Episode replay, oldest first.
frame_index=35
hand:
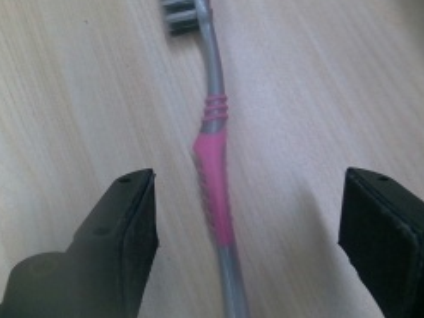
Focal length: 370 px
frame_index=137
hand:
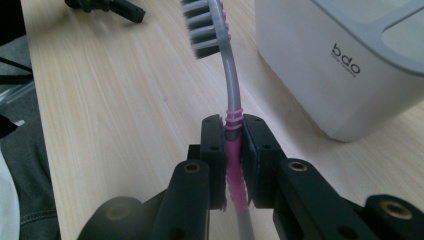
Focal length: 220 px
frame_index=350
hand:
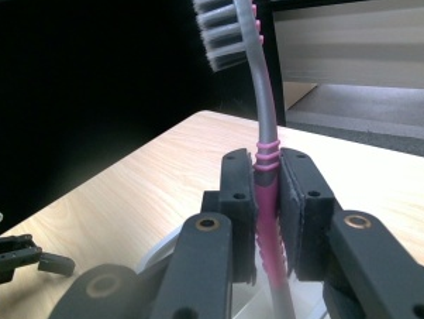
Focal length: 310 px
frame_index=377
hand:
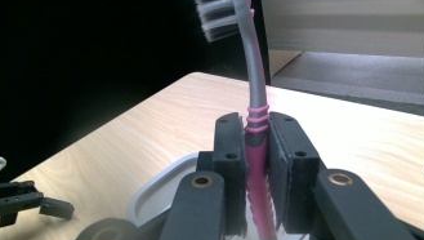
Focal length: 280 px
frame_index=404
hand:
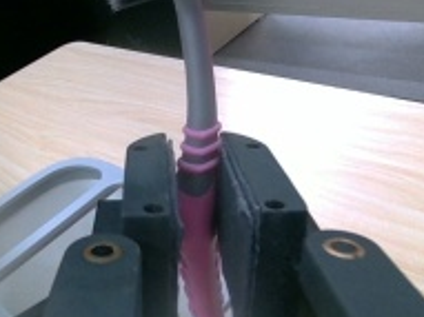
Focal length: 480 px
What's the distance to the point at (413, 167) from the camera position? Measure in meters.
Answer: 0.343 metres
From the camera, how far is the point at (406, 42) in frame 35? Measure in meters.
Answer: 0.141 metres
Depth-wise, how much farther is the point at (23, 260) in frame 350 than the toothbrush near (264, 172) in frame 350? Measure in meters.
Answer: 0.280 metres
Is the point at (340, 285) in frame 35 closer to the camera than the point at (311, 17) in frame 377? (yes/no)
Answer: yes
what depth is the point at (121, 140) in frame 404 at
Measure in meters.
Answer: 0.436 metres
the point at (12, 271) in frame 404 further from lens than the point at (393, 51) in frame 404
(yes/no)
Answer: no
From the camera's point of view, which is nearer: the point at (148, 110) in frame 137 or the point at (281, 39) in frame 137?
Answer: the point at (281, 39) in frame 137
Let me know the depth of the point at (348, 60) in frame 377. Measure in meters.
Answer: 1.869 metres
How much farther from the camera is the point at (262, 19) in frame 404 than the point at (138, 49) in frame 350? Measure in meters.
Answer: 1.150 metres
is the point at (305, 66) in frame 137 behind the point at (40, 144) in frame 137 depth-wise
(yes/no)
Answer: no
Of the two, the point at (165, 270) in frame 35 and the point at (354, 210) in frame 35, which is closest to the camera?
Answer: the point at (354, 210) in frame 35
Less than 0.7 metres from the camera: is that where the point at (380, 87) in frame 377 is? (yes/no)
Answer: no
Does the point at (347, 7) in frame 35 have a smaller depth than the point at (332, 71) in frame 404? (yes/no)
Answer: yes
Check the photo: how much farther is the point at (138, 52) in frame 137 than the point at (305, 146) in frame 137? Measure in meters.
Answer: 0.088 metres
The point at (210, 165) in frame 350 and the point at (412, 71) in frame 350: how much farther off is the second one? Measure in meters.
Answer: 0.720 metres
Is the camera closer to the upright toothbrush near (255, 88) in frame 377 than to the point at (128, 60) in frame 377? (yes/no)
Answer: yes
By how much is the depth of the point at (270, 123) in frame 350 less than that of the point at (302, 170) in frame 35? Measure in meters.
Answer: 0.045 metres
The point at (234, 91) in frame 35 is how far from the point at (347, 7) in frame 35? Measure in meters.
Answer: 0.055 metres
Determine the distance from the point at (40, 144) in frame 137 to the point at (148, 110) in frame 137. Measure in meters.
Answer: 0.208 metres
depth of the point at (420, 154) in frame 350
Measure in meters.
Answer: 1.310 metres
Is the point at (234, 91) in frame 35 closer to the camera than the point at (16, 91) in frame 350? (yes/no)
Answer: yes
